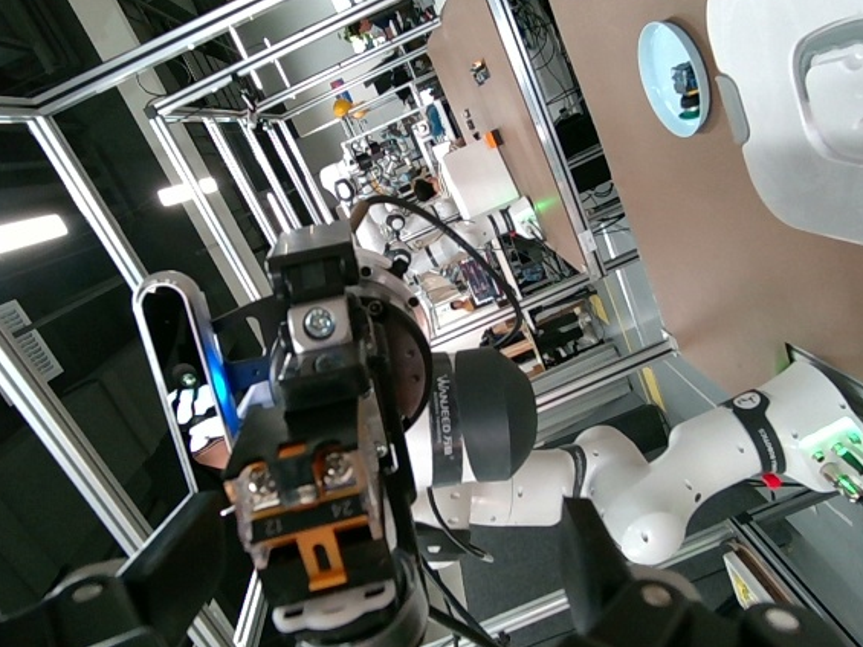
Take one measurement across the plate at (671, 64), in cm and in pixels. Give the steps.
True span ≈ 17.7 cm
Edges: (652, 23), (695, 131)
Apparent span = √((695 − 652)² + (131 − 23)²) = 116 px
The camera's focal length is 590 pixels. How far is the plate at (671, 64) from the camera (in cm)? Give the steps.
Depth = focal length × true span ÷ apparent span = 590 × 17.7 ÷ 116 = 90.0 cm
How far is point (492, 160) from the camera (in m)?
3.022
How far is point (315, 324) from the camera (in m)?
0.166
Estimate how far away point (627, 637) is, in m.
0.095
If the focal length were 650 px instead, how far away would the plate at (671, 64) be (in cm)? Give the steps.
Depth = focal length × true span ÷ apparent span = 650 × 17.7 ÷ 116 = 99.2 cm
